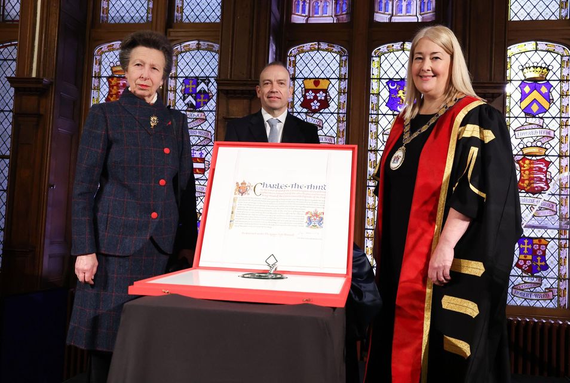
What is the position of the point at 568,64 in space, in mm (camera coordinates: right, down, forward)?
(2319, -1039, 4215)

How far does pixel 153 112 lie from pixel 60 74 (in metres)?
2.89

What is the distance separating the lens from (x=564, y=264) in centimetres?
417

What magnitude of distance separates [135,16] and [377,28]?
7.15 feet

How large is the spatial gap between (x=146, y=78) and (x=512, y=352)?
11.3 ft

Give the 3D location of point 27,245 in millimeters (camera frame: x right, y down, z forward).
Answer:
(-2122, 446, 4250)

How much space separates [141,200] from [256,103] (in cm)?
247

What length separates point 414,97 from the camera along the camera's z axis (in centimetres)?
210

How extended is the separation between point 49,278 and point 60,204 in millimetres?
625

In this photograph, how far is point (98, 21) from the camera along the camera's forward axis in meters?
4.70

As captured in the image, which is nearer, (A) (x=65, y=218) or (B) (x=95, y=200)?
(B) (x=95, y=200)

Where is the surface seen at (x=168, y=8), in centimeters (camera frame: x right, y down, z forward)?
(-104, -164, 462)

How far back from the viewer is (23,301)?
3311mm

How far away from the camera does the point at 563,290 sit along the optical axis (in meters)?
4.16

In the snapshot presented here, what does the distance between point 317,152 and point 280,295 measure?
1.93 feet

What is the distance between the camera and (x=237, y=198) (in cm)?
165

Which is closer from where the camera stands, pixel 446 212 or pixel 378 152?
pixel 446 212

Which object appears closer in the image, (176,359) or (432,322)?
(176,359)

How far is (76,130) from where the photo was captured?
456 cm

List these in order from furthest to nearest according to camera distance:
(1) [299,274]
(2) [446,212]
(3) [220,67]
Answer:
(3) [220,67], (2) [446,212], (1) [299,274]

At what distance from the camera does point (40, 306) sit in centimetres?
350

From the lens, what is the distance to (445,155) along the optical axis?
185cm

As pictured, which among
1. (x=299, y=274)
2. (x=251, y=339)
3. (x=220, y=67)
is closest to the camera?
(x=251, y=339)
